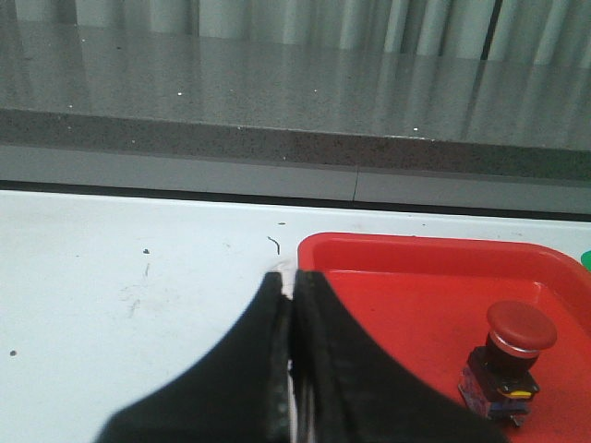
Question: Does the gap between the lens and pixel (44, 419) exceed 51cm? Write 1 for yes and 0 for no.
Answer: 0

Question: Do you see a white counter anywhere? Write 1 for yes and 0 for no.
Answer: 1

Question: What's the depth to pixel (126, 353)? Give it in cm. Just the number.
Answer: 32.4

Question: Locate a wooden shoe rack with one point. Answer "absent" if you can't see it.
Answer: absent

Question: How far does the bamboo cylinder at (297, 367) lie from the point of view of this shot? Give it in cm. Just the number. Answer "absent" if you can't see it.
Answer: absent

